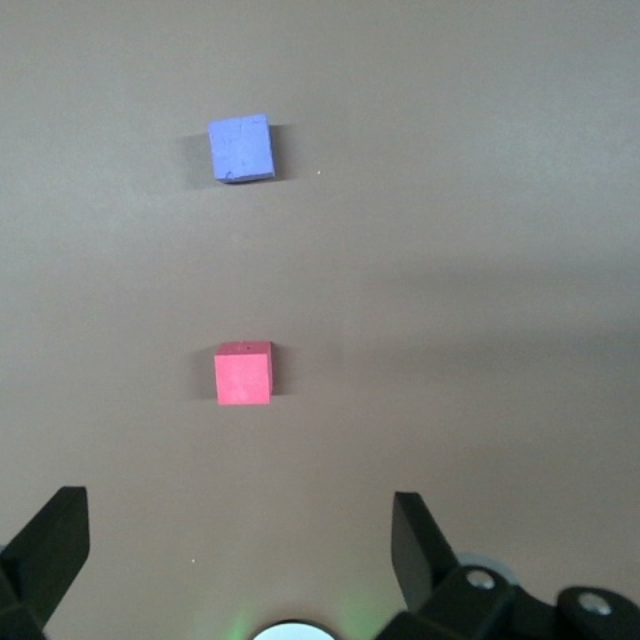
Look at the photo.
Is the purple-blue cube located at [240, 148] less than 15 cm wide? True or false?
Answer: True.
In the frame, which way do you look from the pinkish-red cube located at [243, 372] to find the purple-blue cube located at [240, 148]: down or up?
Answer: Up.
